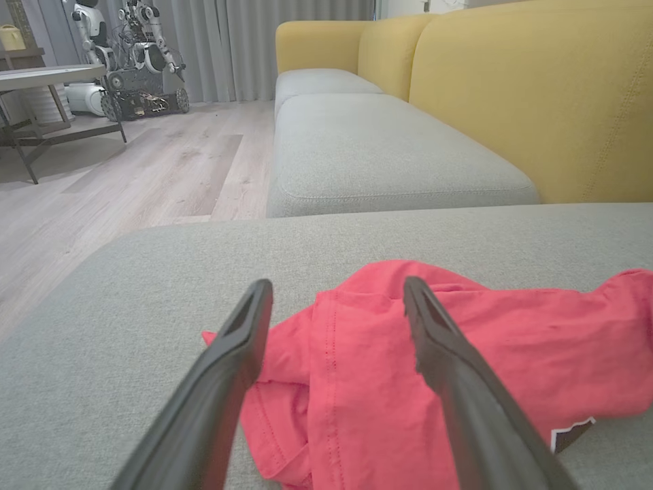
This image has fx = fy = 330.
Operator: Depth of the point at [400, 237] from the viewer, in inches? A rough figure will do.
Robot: 16 in
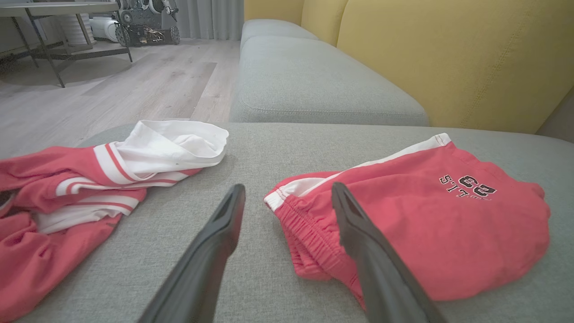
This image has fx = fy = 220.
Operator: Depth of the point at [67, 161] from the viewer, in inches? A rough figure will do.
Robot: 7 in
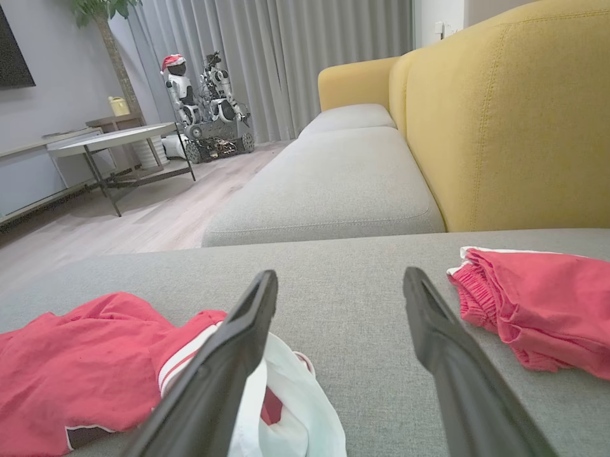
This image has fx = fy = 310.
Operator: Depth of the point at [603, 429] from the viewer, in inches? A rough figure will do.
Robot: 7 in
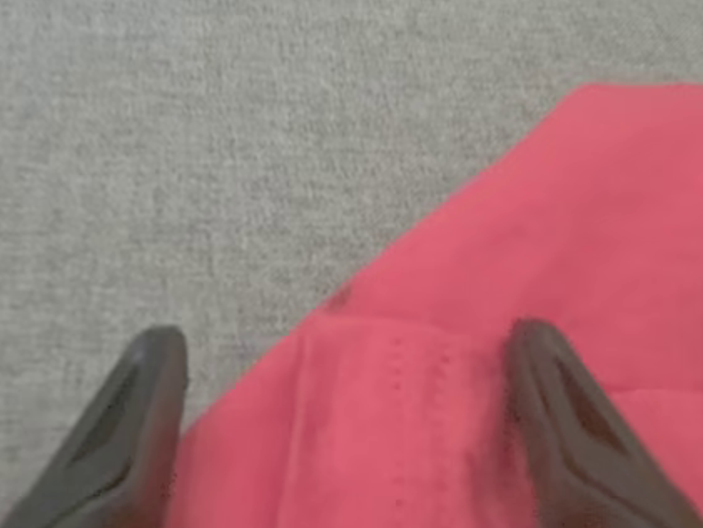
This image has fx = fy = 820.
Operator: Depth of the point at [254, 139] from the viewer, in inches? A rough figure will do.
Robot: 6 in
